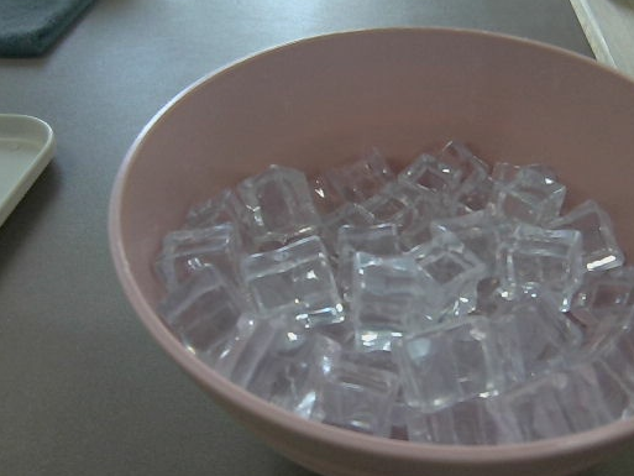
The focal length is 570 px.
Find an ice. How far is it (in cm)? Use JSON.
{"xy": [289, 281], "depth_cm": 18.7}
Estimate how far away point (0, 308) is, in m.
0.26
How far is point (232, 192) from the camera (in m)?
0.22
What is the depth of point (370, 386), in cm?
16.0
